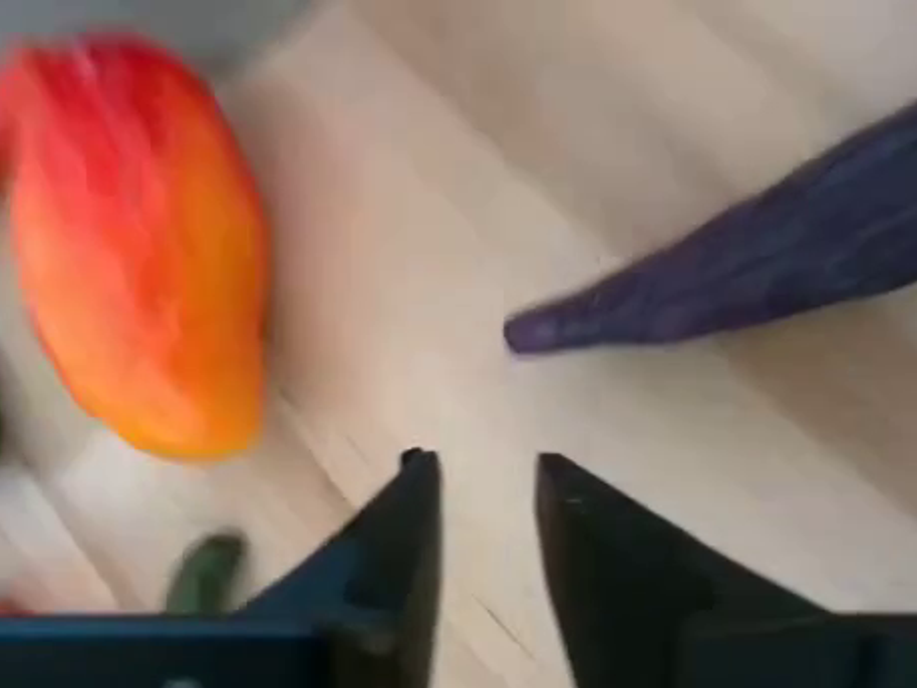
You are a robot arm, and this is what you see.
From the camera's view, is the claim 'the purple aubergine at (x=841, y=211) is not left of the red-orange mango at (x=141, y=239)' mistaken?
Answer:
no
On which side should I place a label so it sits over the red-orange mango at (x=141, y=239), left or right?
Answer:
left
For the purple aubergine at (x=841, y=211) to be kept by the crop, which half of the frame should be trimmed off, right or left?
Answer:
left
